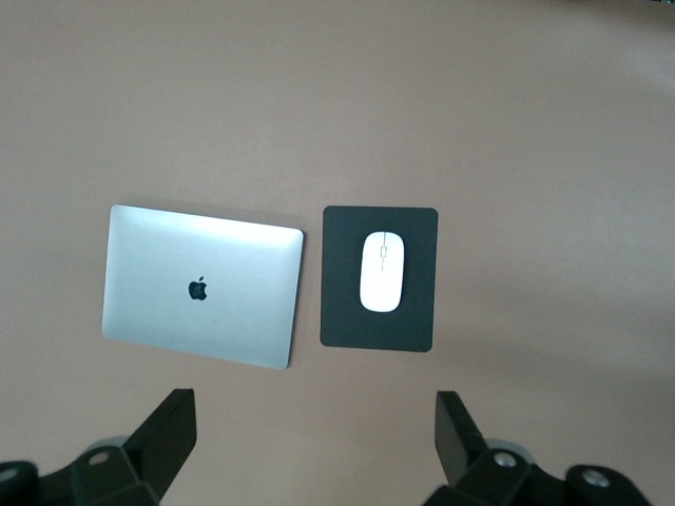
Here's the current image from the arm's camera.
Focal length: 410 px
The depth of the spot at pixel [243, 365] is 63 cm.
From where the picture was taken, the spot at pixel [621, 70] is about 54 cm away.
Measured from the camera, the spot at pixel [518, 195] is 57 cm away.
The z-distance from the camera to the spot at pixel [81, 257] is 65 cm.
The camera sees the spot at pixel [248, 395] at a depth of 63 cm.
